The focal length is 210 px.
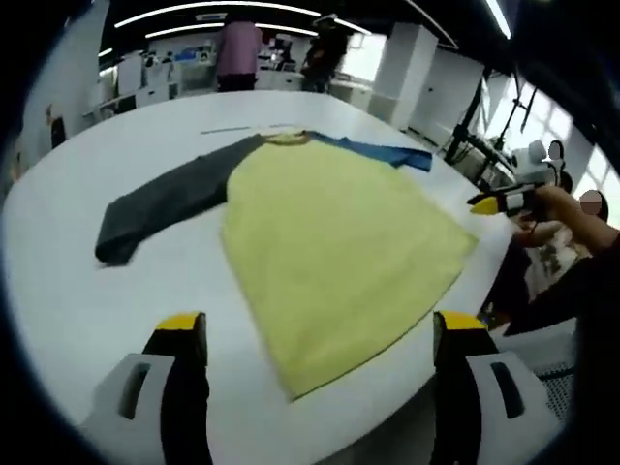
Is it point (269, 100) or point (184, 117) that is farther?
point (269, 100)

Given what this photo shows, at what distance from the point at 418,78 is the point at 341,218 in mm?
4848

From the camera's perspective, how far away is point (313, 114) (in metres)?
0.621

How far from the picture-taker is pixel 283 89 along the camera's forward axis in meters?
2.030

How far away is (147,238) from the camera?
17.9 centimetres

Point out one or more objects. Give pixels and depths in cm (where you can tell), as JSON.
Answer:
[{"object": "desk", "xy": [58, 291]}, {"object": "garment", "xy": [329, 242], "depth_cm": 23.3}, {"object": "dark grey sleeve", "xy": [165, 199], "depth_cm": 22.1}]

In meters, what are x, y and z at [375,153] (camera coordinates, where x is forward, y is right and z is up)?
(0.457, 0.136, 0.178)

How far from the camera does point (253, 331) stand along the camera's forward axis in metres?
0.148

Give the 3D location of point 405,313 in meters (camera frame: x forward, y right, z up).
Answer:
(0.184, 0.089, -0.088)

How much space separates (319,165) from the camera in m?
0.351

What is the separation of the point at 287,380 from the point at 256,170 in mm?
278

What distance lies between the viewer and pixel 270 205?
253 mm

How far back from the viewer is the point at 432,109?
3.773m

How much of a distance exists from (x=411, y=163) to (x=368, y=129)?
23.9cm

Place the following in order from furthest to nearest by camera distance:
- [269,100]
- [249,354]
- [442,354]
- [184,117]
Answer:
[269,100], [184,117], [249,354], [442,354]

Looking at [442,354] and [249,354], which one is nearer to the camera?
[442,354]

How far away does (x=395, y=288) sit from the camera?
0.673ft

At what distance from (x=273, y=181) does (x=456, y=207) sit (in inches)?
14.97
